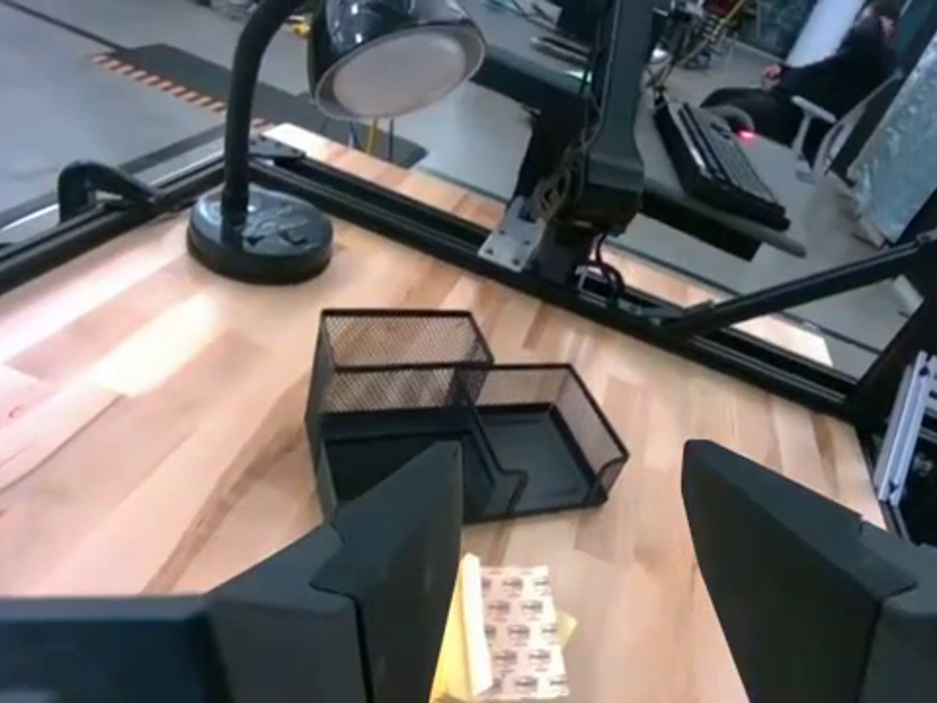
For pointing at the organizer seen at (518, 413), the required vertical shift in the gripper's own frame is down.
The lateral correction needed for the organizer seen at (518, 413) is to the left.
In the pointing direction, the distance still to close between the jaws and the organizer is 381 millimetres.
